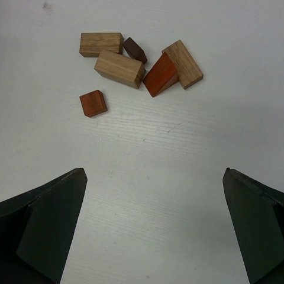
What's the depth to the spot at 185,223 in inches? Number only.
11.9
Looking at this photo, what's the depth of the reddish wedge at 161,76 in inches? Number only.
11.7
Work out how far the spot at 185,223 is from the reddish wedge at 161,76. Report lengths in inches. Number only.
7.6
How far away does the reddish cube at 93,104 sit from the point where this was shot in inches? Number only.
12.7
